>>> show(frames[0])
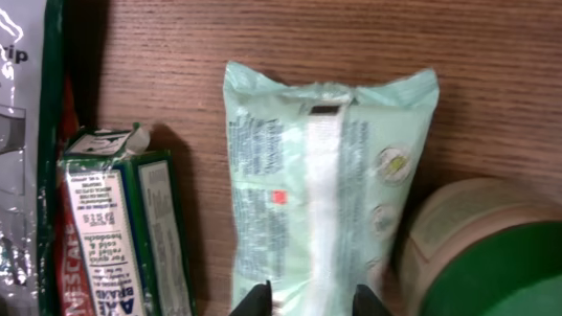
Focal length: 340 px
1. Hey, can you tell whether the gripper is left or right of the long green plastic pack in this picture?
right
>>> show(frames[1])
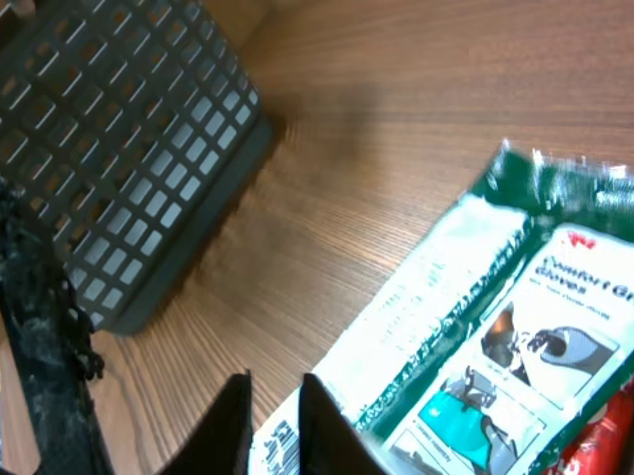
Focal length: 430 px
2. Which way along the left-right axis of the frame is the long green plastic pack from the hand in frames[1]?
right
